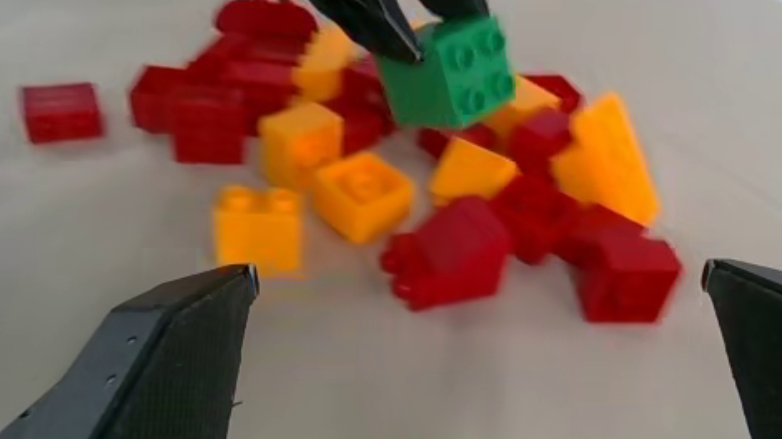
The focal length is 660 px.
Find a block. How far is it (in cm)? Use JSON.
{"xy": [453, 70], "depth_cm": 23.8}
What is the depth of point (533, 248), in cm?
27.1
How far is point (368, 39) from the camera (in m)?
0.232
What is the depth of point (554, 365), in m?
0.236
